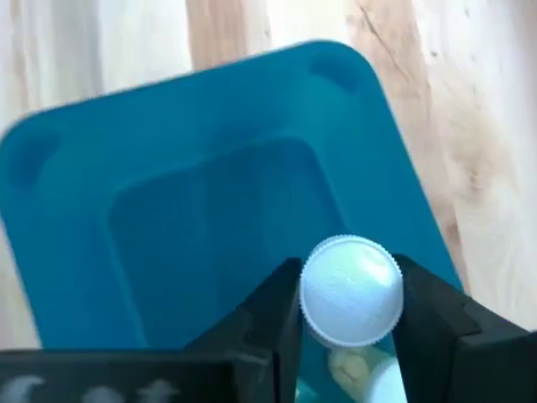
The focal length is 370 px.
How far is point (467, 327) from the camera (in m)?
0.064
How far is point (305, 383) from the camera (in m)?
0.169
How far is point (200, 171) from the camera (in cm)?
18.3
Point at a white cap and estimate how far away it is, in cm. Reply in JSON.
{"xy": [350, 275], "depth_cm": 8.9}
